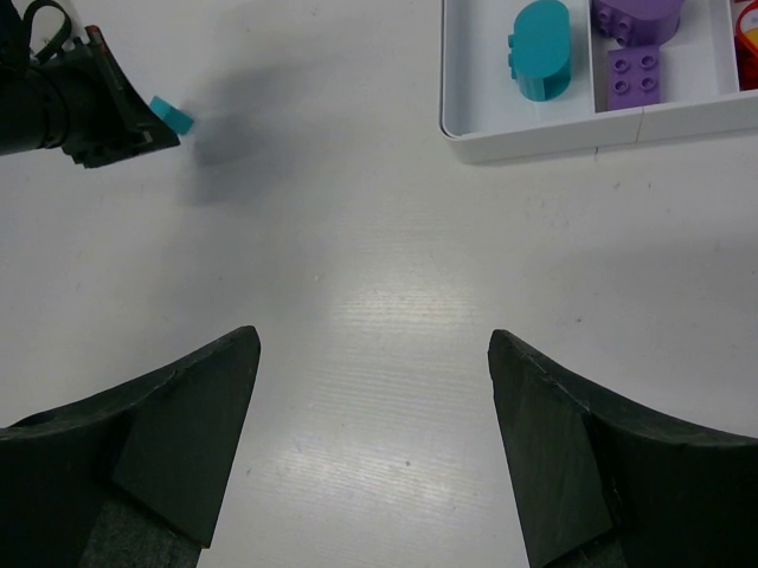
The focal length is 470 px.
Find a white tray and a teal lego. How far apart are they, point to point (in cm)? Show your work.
White tray: at (701, 109), depth ≈ 28.2 cm
Teal lego: at (540, 40), depth ≈ 32.7 cm
Gap across the image ≈ 10.6 cm
Depth gap = 32.7 - 28.2 = 4.5 cm
Distance = √(gap across the image² + depth gap²) = √(10.6² + 4.5²) = 11.5 cm
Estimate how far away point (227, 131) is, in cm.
47.9
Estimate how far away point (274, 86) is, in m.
0.47
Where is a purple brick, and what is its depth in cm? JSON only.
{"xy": [633, 65], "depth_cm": 31.4}
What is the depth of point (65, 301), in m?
0.53
